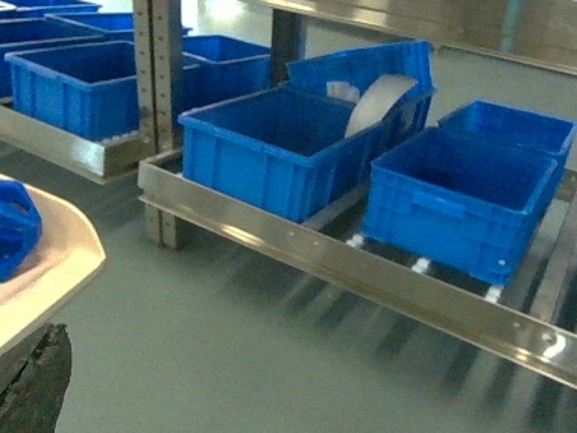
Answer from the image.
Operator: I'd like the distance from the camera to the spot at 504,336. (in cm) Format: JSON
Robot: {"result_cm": 117.1}
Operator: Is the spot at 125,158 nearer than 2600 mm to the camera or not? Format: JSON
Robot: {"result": true}
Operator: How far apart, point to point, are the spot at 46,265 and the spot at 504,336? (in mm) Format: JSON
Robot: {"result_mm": 1004}
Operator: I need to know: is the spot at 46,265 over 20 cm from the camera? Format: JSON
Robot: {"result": true}
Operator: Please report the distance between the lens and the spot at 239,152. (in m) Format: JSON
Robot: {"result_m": 1.369}
